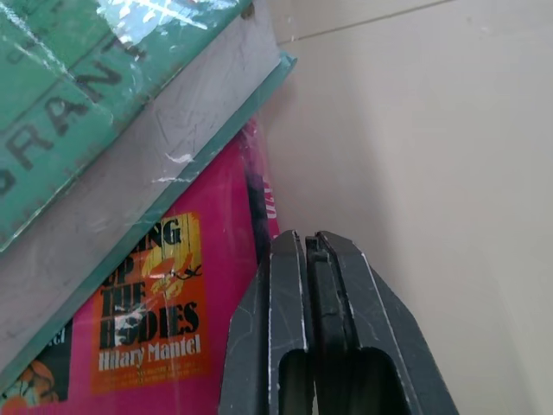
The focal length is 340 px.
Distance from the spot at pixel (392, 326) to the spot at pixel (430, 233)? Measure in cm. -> Close to 6.4 cm.
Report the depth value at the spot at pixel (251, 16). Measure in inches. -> Somewhere near 3.8 in.
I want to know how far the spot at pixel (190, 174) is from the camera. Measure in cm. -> Depth: 10.5 cm.
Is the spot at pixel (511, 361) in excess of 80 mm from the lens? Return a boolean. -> True
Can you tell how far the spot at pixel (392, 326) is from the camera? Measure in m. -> The depth is 0.061 m.
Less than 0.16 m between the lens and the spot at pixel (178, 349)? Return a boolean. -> True
